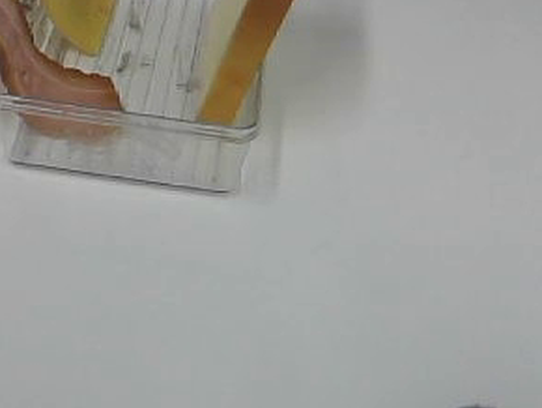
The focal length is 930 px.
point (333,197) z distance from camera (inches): 19.1
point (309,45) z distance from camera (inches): 22.3
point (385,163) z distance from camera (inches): 19.9
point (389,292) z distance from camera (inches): 17.6
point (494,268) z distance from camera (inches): 18.4
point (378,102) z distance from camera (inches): 21.2
